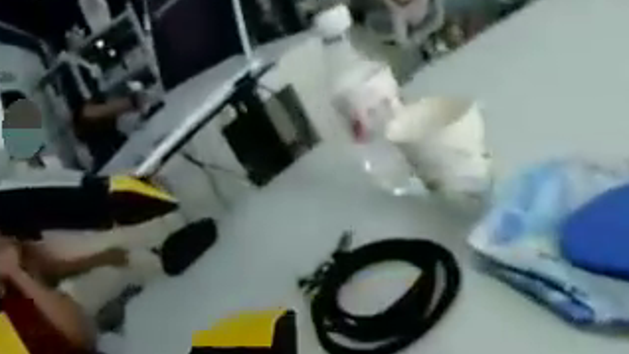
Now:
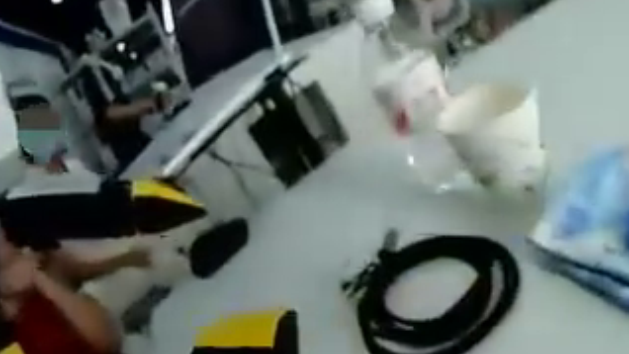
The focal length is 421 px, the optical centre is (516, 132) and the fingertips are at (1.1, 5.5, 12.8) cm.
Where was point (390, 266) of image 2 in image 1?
[342, 266]
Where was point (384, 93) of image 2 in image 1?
[342, 102]
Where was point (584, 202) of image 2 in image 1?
[519, 210]
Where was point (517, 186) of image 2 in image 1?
[460, 193]
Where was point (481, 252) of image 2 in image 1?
[426, 254]
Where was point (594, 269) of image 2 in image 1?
[527, 274]
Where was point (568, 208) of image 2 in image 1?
[504, 216]
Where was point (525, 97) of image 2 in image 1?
[468, 109]
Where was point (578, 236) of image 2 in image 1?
[513, 242]
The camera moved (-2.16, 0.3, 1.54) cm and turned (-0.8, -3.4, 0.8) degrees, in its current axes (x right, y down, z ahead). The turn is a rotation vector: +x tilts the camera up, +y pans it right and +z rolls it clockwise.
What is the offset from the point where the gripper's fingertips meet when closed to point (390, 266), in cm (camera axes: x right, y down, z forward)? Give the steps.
Match in image 1: (342, 266)
Lens distortion: too large to triangulate
Depth by eye ≈ 27.8 cm
Right of the camera ≈ -9.0 cm
Down from the camera ≈ 9.5 cm
Offset = (right, down, depth) - fingertips = (-9.0, 9.5, 27.8) - (1.1, 5.5, 12.8) = (-10.1, 4.0, 15.0) cm
Is that point where the fingertips would close? no
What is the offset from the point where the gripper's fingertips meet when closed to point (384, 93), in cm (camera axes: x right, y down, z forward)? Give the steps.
Match in image 1: (342, 102)
Lens distortion: too large to triangulate
Depth by eye ≈ 32.2 cm
Right of the camera ≈ -10.5 cm
Down from the camera ≈ -3.1 cm
Offset = (right, down, depth) - fingertips = (-10.5, -3.1, 32.2) - (1.1, 5.5, 12.8) = (-11.6, -8.6, 19.4) cm
Is that point where the fingertips would close? no
